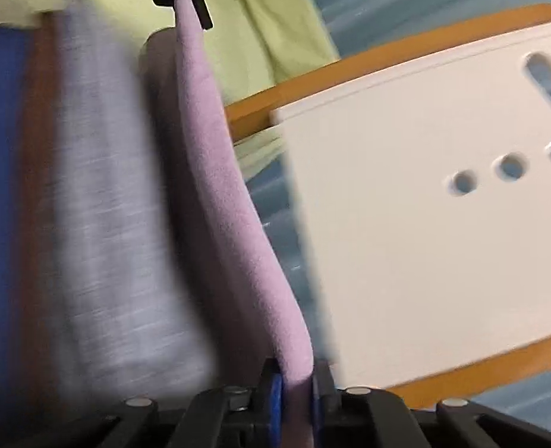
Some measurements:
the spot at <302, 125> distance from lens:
0.49 m
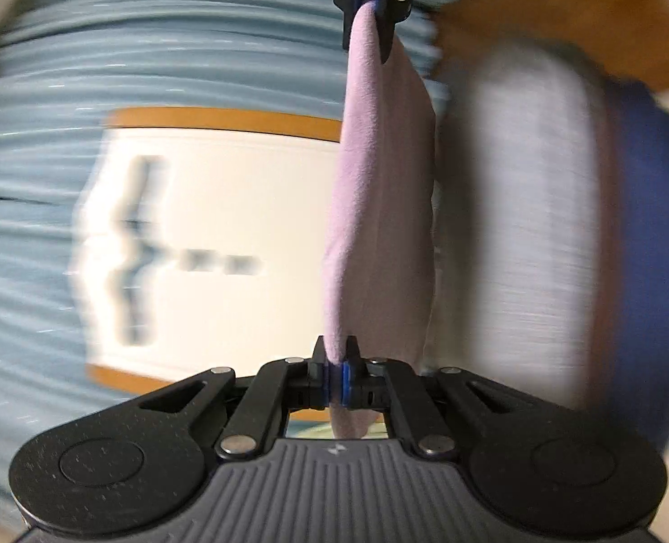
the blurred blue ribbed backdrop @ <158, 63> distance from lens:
0.91 m
